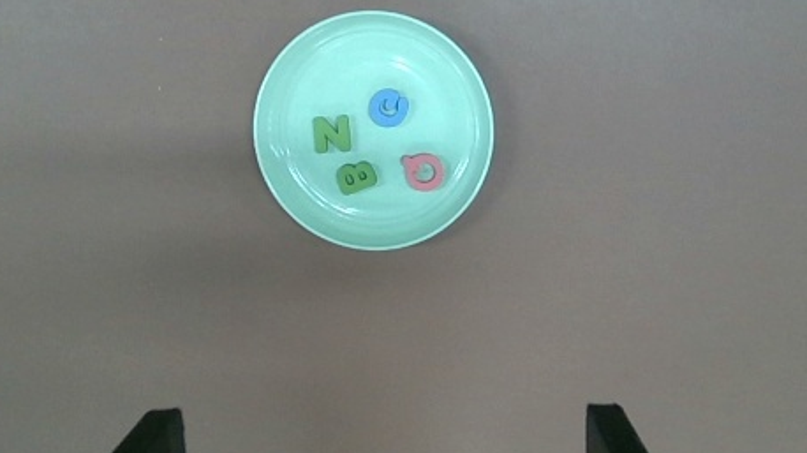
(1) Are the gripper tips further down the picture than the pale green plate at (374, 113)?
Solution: yes
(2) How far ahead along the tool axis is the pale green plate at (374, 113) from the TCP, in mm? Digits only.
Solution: 426
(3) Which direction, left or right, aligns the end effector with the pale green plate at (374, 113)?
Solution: left
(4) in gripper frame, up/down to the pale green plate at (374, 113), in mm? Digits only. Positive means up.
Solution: +59
